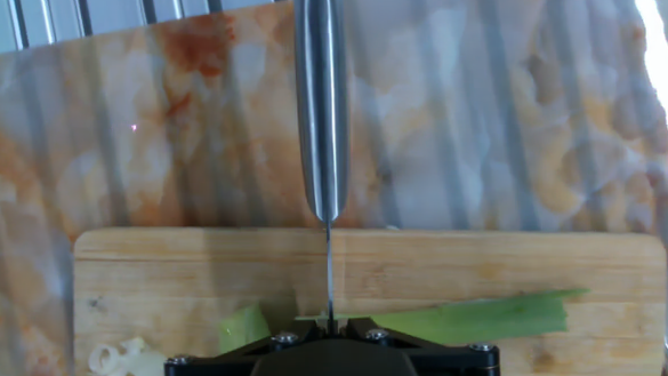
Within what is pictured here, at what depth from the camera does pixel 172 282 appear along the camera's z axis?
29.4 cm

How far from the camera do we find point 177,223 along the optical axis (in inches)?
12.26

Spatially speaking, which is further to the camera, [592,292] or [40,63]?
[40,63]

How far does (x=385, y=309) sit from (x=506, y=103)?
141 mm

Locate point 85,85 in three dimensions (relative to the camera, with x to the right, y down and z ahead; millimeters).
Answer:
(-150, -62, 313)

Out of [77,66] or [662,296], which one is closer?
[662,296]

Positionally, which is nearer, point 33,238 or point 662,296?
point 662,296

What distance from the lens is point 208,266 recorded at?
29.5 centimetres

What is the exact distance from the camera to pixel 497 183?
308 mm

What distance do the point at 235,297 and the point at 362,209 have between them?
90mm

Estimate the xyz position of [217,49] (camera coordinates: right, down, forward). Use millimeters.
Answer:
(-70, -83, 311)

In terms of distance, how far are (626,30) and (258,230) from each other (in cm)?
24.7

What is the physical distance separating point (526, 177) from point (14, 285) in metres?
0.315

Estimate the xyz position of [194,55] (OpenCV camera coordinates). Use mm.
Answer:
(-84, -80, 312)

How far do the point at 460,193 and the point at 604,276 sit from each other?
0.091 m

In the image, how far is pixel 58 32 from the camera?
0.315m

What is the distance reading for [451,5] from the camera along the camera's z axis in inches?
12.14

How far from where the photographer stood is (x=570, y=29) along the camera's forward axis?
1.007ft

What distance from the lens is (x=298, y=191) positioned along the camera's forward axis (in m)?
0.310

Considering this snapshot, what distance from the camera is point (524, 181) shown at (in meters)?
0.307

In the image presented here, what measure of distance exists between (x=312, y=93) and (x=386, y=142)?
0.498 ft
